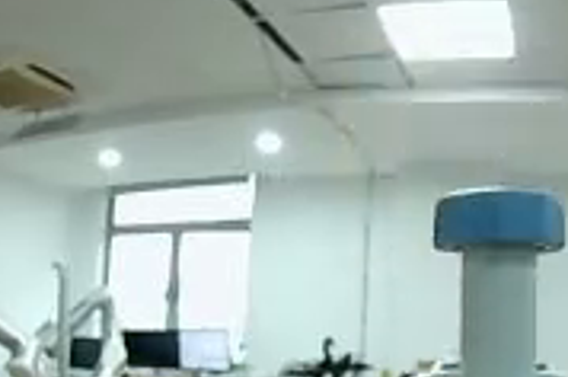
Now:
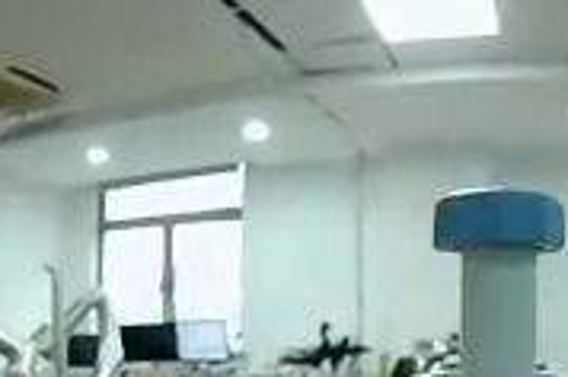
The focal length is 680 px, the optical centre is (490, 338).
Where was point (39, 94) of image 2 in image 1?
[56, 92]
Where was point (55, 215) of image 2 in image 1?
[65, 216]
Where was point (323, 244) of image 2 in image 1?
[330, 259]
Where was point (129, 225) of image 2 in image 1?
[137, 230]
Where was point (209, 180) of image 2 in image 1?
[219, 190]
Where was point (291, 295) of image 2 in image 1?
[296, 309]
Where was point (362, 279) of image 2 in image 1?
[366, 297]
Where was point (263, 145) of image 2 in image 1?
[275, 157]
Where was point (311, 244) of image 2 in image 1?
[317, 259]
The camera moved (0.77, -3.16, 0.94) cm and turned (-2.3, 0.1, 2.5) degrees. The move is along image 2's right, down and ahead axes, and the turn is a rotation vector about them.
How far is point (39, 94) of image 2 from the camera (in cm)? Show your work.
In image 1: (56, 92)
Lens distortion: too large to triangulate
Estimated depth ~ 324.9 cm
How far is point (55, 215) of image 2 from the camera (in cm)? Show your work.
In image 1: (65, 216)
Lens distortion: too large to triangulate
Estimated depth ~ 528.7 cm
